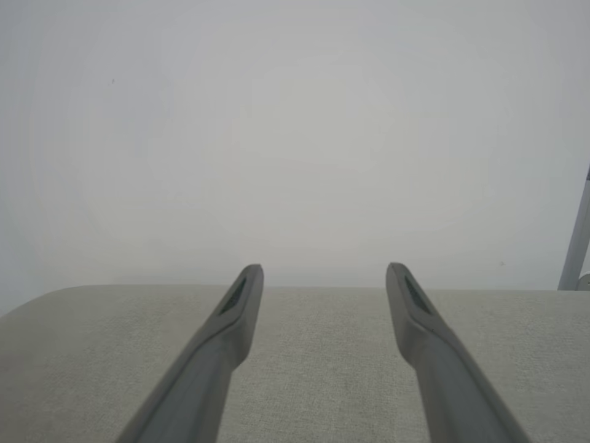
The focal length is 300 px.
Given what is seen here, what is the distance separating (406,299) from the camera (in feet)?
0.282

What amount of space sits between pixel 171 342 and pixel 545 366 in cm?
41.3

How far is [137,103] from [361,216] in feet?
1.482

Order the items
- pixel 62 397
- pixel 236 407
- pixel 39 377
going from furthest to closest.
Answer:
pixel 39 377, pixel 62 397, pixel 236 407

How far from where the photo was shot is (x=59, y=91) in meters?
0.598

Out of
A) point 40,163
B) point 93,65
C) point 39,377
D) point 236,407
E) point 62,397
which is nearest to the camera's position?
point 236,407

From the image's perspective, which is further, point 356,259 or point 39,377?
point 356,259

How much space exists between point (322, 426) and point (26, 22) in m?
0.801

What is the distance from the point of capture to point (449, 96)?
0.441 m

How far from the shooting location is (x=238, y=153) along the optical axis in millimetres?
557

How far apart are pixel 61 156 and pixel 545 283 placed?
972 mm

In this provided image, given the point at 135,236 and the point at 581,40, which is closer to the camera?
the point at 581,40

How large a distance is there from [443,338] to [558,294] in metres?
0.438

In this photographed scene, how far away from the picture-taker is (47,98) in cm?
61.0

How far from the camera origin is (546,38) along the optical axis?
1.250 ft

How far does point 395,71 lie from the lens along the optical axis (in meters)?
0.446

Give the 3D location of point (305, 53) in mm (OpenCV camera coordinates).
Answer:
(16, -258, 467)

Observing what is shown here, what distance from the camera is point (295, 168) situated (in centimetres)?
54.2

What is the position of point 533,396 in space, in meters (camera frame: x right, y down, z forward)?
(0.208, 0.153, 0.246)

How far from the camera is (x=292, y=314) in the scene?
1.347ft

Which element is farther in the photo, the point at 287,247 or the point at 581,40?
the point at 287,247

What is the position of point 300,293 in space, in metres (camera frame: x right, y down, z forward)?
(0.009, 0.109, 0.463)

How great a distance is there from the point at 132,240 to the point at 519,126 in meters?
0.764
